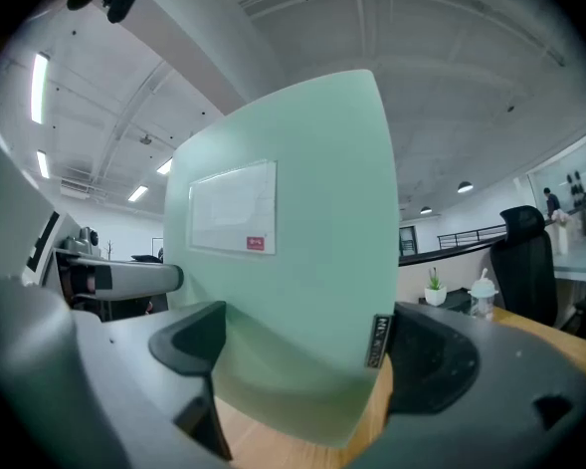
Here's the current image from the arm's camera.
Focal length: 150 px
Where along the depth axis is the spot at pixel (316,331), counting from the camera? The spot at pixel (316,331) sits about 6.7 centimetres away.
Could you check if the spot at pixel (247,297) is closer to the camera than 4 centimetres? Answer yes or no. no
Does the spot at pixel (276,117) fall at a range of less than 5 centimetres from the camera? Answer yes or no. no
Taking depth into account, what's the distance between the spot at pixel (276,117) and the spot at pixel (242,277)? Roughly 9.5 centimetres in a straight line.
